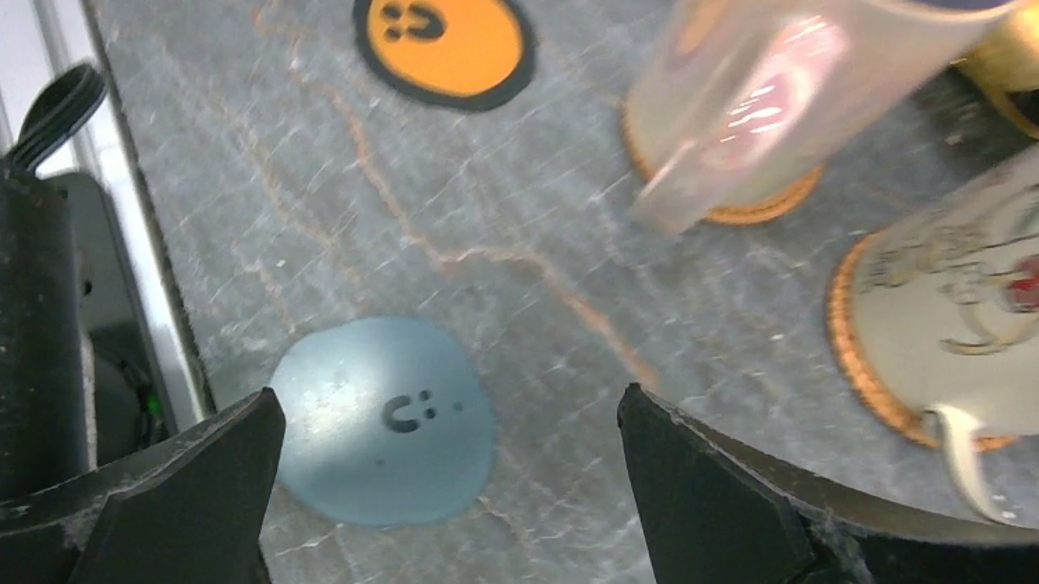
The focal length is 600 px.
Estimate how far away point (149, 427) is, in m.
0.211
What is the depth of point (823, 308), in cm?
27.0
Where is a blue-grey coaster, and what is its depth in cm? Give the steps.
Location: (375, 382)
Opposite edges: (376, 317), (391, 525)
Size in the image = sqrt((391 - 376)^2 + (525 - 317)^2) = 209 px
True size ≈ 8.0 cm
Depth = focal length * true size / size in the image = 600 * 8.0 / 209 = 23.0 cm
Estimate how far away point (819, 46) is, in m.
0.166
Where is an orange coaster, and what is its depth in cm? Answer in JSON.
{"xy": [904, 420], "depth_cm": 25.3}
